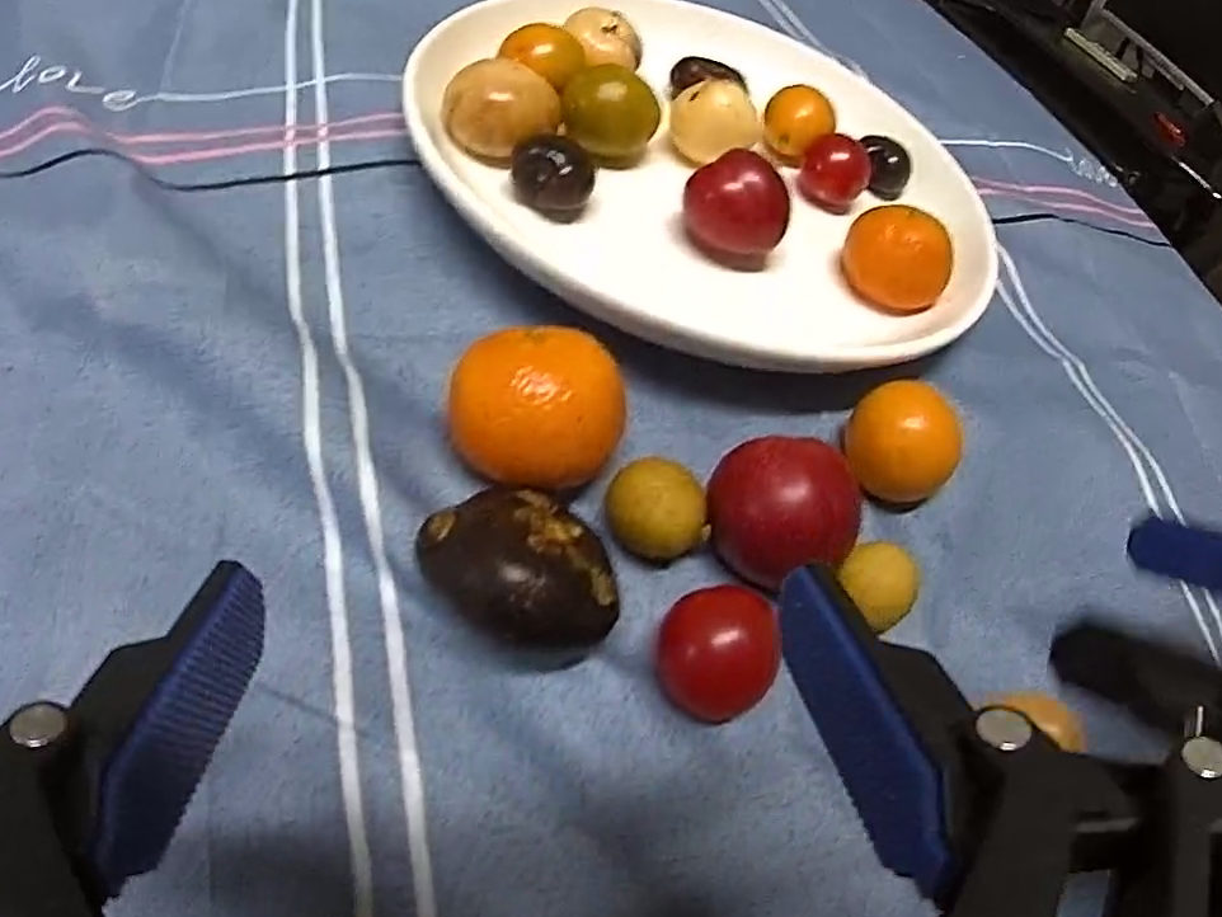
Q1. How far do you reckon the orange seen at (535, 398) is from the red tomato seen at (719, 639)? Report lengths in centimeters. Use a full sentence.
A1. Going straight from the orange seen at (535, 398) to the red tomato seen at (719, 639) covers 7 centimeters.

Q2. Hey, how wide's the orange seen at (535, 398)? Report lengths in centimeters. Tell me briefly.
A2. Width-wise, the orange seen at (535, 398) comes in at 4 centimeters.

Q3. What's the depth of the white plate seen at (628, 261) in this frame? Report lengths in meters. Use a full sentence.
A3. From where the picture was taken, the white plate seen at (628, 261) is about 0.27 meters away.

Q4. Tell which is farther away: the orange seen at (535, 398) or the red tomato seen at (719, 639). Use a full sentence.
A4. Comparing the red tomato seen at (719, 639) and the orange seen at (535, 398), the more distant object is the orange.

